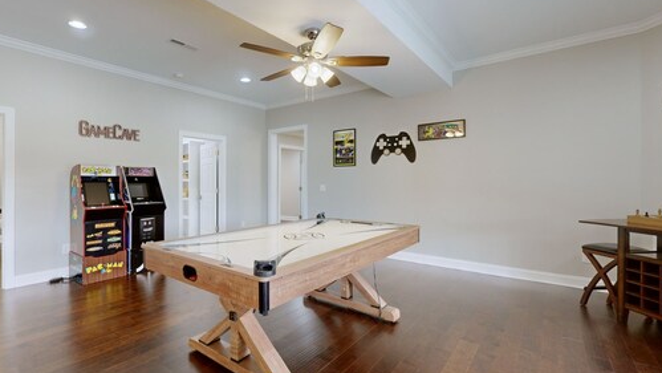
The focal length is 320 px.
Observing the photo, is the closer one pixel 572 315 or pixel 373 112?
pixel 572 315

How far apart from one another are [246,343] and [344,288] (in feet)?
4.62

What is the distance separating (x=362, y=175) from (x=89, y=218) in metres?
3.90

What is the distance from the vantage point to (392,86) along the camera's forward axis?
4.45 metres

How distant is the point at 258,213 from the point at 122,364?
177 inches

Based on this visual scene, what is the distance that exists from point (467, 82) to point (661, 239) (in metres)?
2.53

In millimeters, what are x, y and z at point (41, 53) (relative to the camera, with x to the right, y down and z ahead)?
(-3463, -1586, 3488)

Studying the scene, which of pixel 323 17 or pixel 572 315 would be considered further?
pixel 572 315

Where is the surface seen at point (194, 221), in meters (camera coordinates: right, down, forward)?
(-2.76, 0.69, 6.21)

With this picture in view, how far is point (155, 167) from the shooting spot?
4.68m

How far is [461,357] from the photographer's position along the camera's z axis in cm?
237

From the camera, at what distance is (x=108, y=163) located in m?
4.16

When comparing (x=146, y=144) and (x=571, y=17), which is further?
(x=146, y=144)

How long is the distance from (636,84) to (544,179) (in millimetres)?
1236

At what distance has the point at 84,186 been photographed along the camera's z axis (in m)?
3.67

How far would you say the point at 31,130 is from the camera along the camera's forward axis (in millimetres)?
3438

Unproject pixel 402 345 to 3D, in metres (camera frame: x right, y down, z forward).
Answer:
(0.51, 1.18, 2.50)

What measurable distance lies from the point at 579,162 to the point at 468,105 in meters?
1.37

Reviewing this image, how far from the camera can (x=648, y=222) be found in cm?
285

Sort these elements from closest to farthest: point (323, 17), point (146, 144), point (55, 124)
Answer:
point (323, 17) → point (55, 124) → point (146, 144)

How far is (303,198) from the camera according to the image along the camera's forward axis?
6092 mm

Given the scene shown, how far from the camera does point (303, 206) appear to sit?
6.07 meters

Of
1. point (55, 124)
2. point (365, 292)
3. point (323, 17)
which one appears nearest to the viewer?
point (323, 17)
